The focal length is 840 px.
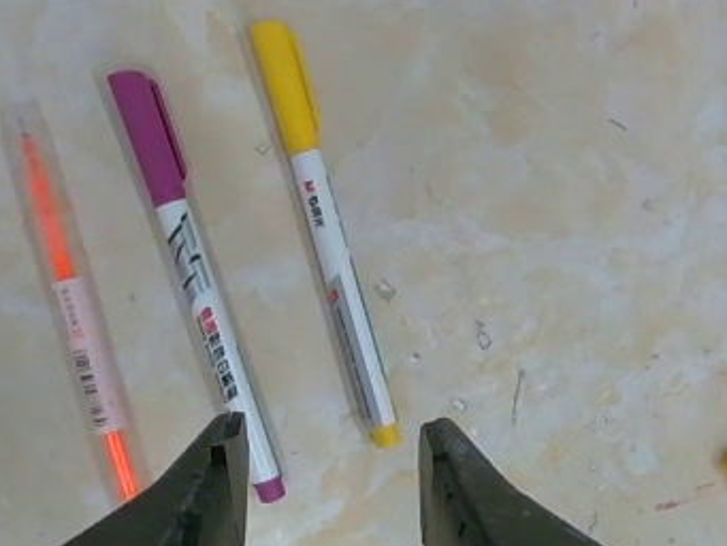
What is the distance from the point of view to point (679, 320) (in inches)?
12.20

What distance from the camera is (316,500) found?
0.899ft

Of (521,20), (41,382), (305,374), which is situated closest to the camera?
(41,382)

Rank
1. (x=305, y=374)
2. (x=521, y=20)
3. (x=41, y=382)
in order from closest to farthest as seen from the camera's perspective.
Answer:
1. (x=41, y=382)
2. (x=305, y=374)
3. (x=521, y=20)

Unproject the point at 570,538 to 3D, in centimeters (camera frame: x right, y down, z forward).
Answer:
(2.4, 3.0, 9.4)

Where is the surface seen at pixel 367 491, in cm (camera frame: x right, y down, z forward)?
(0.1, 7.4, 27.8)

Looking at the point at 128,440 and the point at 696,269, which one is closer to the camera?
the point at 128,440

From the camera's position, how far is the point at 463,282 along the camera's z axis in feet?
0.95

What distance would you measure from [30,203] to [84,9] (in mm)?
63

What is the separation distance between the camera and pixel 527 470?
0.29 metres

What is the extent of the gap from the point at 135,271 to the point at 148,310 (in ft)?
0.04

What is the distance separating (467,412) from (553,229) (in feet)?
0.23

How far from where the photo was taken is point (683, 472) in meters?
0.31

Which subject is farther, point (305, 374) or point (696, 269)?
point (696, 269)

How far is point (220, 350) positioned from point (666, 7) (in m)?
0.20

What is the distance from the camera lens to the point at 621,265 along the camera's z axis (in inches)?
11.99

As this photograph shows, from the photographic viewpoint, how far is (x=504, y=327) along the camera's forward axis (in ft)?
0.96

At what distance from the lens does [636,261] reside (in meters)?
0.31

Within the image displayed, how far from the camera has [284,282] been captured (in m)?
0.27

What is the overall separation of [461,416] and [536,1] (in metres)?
0.15

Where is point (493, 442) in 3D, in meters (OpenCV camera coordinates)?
(0.045, 0.060, 0.290)

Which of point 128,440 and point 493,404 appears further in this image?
point 493,404

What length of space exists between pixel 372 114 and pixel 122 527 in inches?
8.24
